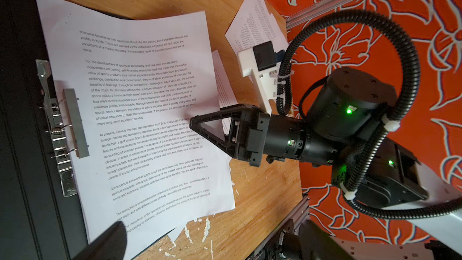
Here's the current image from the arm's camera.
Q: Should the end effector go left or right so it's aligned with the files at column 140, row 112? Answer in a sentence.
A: For alignment with the files at column 140, row 112, the direction of travel is left.
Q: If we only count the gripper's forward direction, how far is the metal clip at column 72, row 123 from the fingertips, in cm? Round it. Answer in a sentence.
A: The along-axis distance from the fingertips to the metal clip at column 72, row 123 works out to 11 centimeters.
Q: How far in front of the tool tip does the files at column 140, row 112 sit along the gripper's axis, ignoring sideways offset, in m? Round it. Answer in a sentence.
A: Counting only the direction the gripper points, the files at column 140, row 112 is ahead of the jaw tips by 0.18 meters.
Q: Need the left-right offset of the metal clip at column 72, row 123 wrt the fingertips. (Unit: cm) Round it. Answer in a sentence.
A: The left/right displacement of the metal clip at column 72, row 123 relative to the tool tip is 15 centimeters to the left.
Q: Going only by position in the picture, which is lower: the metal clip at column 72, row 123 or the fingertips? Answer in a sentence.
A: The fingertips are lower in the picture.
